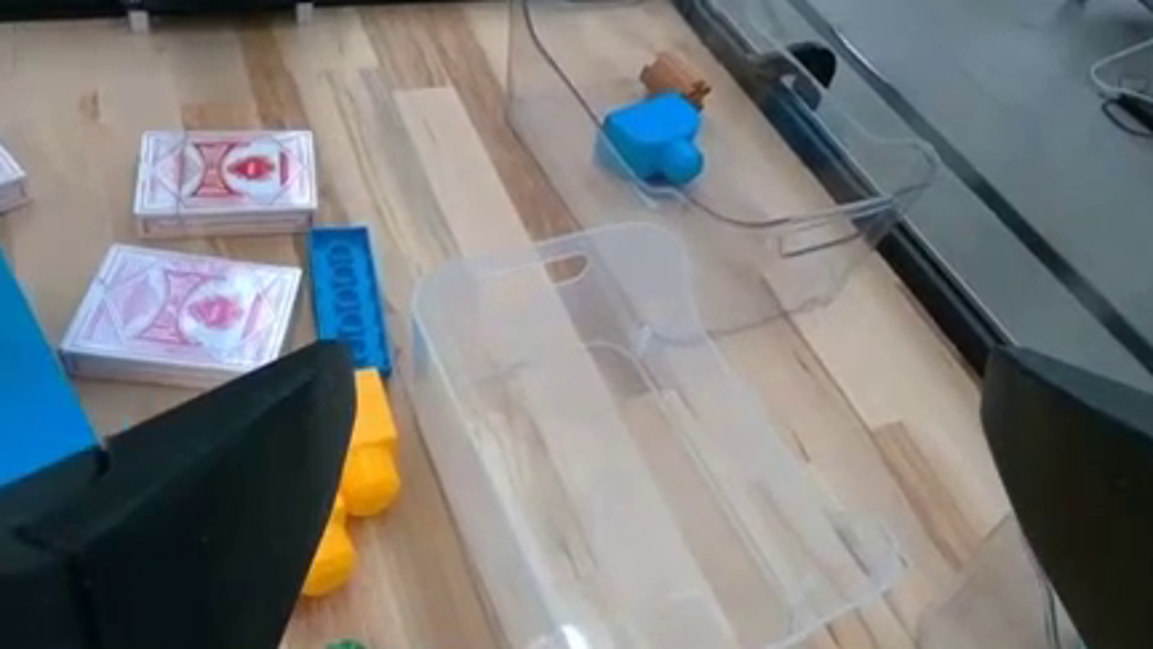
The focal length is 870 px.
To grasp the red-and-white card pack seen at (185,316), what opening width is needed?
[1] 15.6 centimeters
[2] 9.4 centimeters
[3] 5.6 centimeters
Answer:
[2] 9.4 centimeters
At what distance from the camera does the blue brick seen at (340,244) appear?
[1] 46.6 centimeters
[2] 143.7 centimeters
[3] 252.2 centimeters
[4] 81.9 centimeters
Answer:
[1] 46.6 centimeters
